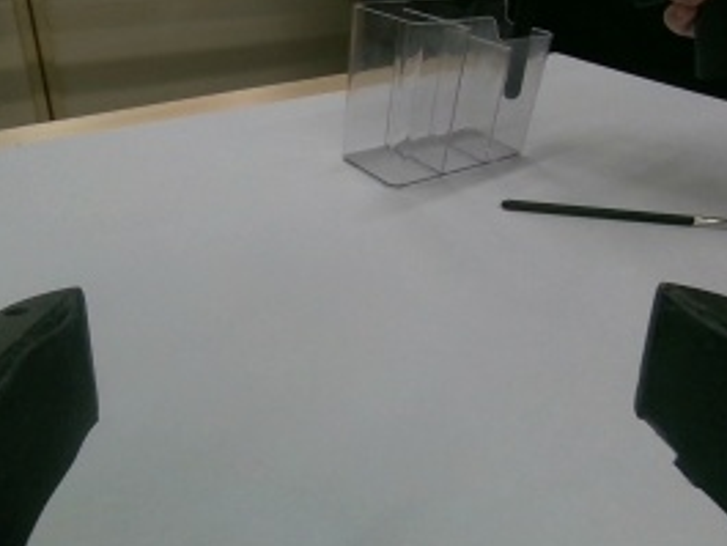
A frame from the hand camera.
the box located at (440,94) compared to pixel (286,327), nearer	pixel (286,327)
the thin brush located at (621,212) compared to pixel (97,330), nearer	pixel (97,330)
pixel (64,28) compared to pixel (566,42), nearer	pixel (566,42)
